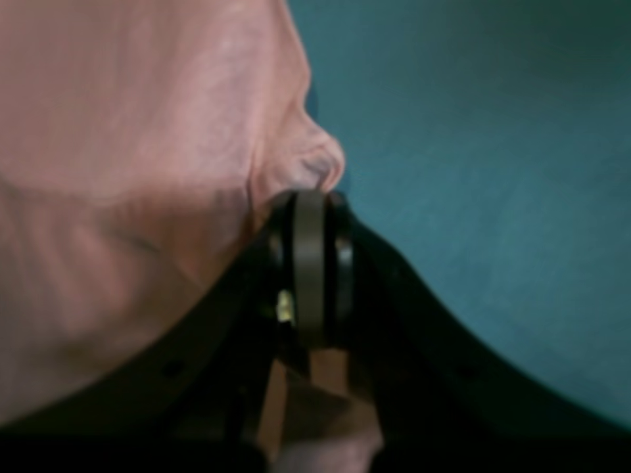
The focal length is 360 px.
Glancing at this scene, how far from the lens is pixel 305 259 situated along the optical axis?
3.53 inches

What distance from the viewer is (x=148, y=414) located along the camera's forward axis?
49 mm

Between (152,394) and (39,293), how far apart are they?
14.7 centimetres

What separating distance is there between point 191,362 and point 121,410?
12 millimetres

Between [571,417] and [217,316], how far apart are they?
0.058m

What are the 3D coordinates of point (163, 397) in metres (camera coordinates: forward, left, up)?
(0.052, 0.022, -0.023)

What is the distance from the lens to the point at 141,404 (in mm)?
51

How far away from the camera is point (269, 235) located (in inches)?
3.58

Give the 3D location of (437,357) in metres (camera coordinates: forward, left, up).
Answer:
(0.058, -0.020, -0.020)

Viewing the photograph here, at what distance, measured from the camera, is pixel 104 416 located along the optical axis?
1.93 inches

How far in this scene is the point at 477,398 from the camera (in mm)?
51

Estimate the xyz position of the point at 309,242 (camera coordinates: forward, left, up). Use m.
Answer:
(0.090, 0.001, -0.001)

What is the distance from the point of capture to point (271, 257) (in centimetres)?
8.7

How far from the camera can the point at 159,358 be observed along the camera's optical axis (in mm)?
60

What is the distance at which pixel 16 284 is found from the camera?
164 millimetres

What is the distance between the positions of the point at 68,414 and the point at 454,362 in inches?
2.23
